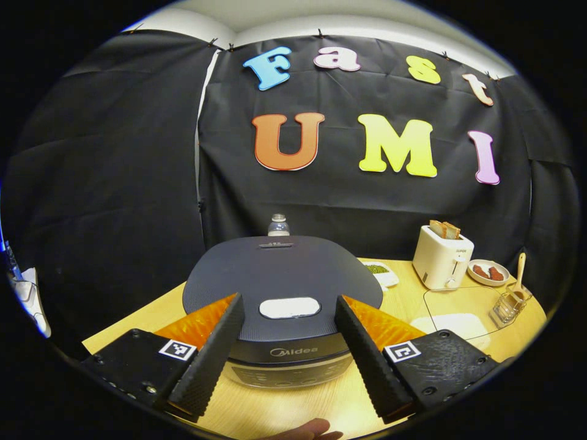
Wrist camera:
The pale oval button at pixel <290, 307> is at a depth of 0.135 meters.
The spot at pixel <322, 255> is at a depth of 0.213 meters.
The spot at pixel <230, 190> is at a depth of 0.766 meters.
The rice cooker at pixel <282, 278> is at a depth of 0.172 meters.
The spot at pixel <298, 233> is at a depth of 0.748 meters.
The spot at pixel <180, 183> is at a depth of 0.760 meters.
